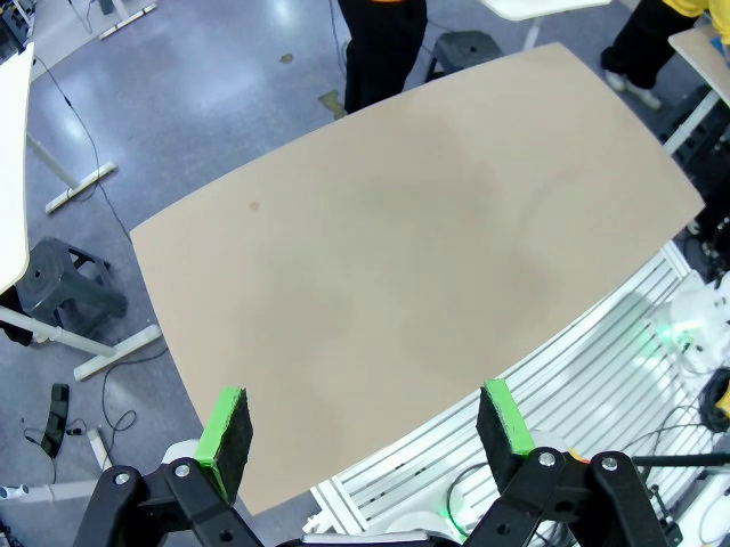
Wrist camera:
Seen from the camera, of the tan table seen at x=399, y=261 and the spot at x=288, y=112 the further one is the spot at x=288, y=112.
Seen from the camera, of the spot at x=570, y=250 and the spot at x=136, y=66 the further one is the spot at x=136, y=66.
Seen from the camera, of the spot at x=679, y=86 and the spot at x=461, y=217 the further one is the spot at x=679, y=86.
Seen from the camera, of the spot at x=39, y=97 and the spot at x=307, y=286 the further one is the spot at x=39, y=97.
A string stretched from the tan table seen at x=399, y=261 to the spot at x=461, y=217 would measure 0.5 feet.
